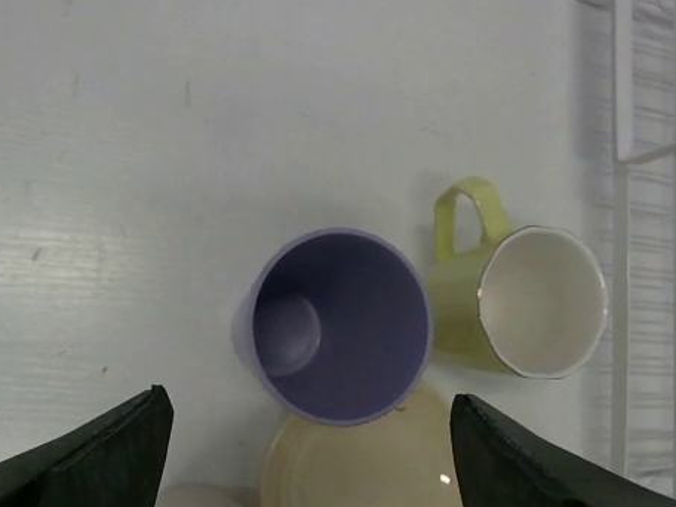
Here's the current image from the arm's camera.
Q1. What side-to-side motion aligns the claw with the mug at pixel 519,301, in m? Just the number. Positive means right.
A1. 0.118

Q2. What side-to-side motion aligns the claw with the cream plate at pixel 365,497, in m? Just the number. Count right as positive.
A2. 0.028

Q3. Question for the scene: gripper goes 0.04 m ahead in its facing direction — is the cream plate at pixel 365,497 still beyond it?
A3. Yes.

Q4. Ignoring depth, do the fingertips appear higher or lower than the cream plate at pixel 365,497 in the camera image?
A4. Higher.

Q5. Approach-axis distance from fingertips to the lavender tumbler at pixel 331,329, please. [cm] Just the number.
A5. 15.3

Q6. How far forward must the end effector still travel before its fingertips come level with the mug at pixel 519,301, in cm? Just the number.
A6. 16.0

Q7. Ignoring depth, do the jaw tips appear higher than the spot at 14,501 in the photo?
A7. Yes.

